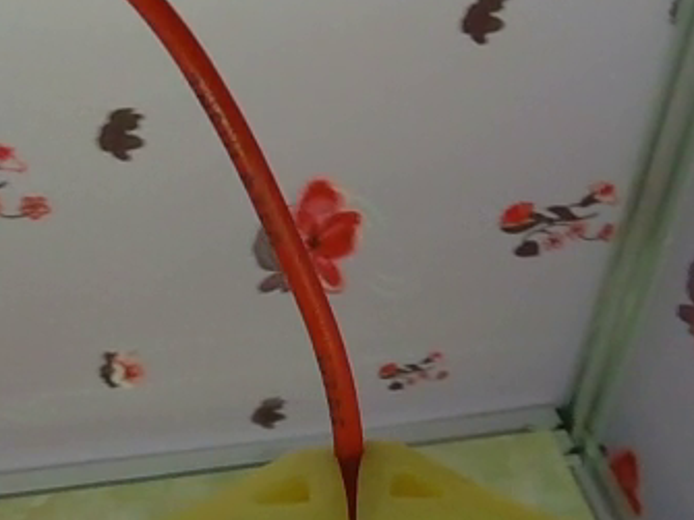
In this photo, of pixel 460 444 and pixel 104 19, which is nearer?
pixel 104 19

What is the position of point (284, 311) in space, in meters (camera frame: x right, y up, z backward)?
(-0.053, -0.043, -0.696)

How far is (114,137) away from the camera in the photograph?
1.843 feet

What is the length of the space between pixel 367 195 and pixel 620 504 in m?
0.39

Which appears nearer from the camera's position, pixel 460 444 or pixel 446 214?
pixel 446 214

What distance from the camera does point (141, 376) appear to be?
0.71 metres

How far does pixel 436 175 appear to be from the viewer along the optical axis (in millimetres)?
635

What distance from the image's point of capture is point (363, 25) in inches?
21.39

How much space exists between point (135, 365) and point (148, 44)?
0.965ft

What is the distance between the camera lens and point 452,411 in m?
0.82

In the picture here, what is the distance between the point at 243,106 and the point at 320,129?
0.06 meters

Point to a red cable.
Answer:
(228, 133)

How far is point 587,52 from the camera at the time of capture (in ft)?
1.94

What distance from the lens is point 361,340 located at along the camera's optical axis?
2.406 ft

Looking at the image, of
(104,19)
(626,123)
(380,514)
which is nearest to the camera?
(380,514)

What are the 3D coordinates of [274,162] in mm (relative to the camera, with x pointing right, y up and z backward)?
(-54, 73, -599)

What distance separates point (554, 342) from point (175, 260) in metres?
0.37

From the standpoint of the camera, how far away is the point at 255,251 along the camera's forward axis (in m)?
0.65
